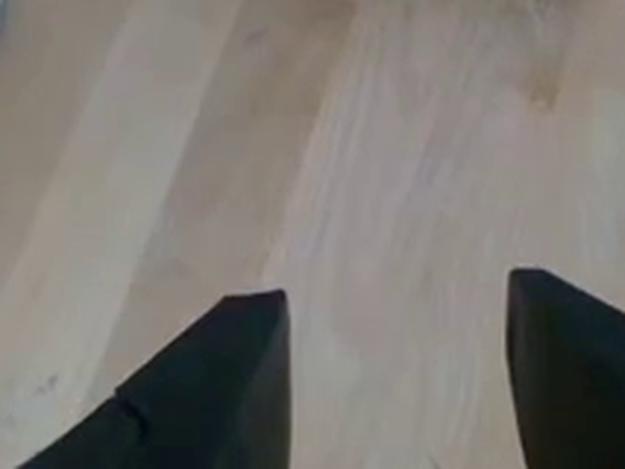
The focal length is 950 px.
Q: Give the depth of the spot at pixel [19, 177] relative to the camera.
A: About 38.1 cm from the camera.
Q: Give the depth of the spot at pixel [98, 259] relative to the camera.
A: About 37.2 cm from the camera.
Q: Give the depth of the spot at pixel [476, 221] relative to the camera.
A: About 37.9 cm from the camera.
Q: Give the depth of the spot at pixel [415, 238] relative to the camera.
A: About 37.6 cm from the camera.
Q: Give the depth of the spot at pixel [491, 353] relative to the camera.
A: About 36.4 cm from the camera.
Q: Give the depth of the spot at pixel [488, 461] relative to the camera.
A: About 35.3 cm from the camera.
